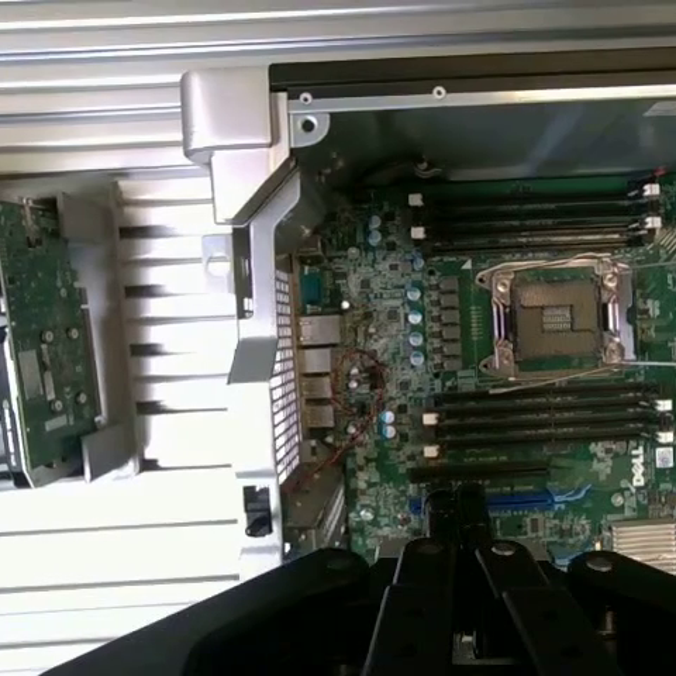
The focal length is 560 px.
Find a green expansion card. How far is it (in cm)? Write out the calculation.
Location: (42, 348)
Edges: (22, 204), (58, 478)
Size in the image = sqrt((58 - 22)^2 + (478 - 204)^2) = 276 px
Physical size: about 15.7 cm
Distance from the camera = focal length * physical size / size in the image = 560 * 15.7 / 276 = 31.9 cm
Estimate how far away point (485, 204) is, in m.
0.35
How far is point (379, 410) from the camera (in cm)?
35.9
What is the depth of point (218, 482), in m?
0.38
